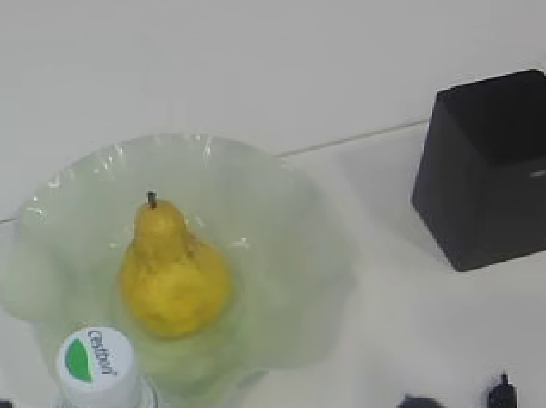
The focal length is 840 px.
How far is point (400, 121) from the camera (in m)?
0.679
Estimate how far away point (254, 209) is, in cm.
58.8
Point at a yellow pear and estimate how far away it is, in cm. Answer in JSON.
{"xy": [173, 278], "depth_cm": 51.0}
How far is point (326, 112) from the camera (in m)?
0.688
